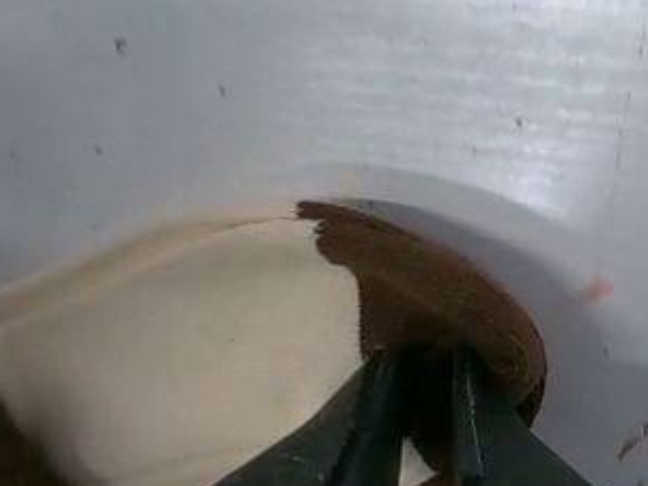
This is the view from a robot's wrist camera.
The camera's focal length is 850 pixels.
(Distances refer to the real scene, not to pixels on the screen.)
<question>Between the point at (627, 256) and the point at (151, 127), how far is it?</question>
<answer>97mm</answer>
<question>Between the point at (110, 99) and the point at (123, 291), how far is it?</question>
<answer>39mm</answer>
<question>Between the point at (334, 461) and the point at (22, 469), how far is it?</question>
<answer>125mm</answer>
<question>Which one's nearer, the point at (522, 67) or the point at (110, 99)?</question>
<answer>the point at (522, 67)</answer>
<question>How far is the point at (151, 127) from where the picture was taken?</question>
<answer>177mm</answer>
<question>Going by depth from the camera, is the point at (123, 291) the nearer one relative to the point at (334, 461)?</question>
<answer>no</answer>
